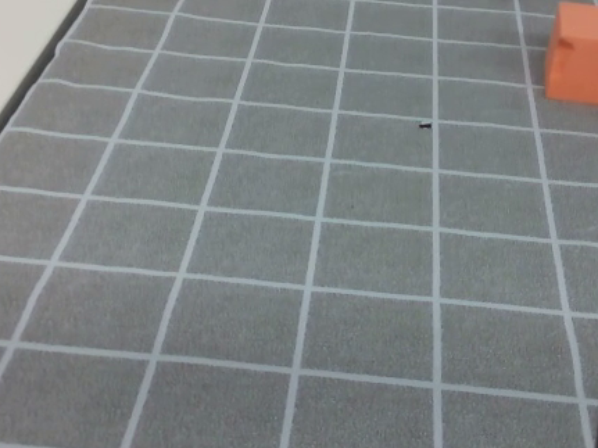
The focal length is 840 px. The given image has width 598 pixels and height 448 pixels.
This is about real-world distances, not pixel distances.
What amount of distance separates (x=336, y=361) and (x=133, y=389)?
2.71 inches

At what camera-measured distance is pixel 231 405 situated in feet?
0.917

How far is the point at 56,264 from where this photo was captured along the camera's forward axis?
0.327 meters

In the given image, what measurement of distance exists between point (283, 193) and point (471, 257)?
0.085 meters

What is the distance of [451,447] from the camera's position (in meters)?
0.268

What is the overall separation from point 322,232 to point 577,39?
0.539ft

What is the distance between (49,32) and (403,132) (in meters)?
0.201

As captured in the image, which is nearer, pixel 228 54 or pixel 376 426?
pixel 376 426

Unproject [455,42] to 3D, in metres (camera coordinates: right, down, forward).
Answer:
(0.087, -0.101, 0.458)

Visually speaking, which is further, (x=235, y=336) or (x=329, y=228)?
(x=329, y=228)

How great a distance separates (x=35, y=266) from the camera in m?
0.326

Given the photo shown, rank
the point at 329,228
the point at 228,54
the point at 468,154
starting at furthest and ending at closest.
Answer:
1. the point at 228,54
2. the point at 468,154
3. the point at 329,228

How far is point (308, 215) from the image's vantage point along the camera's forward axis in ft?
1.150

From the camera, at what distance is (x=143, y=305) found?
31.2cm

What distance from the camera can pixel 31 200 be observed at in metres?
0.354

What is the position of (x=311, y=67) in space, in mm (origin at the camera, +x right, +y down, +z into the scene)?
(6, -82, 435)

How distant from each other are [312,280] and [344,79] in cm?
14.4

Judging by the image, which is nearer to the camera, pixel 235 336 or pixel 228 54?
pixel 235 336

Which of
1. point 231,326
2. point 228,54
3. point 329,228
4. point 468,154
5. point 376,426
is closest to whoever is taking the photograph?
point 376,426

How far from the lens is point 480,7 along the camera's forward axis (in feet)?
1.599

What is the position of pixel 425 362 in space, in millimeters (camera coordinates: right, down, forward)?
(44, 49, 293)

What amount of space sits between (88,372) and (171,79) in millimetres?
182

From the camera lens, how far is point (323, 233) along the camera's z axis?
0.342 m
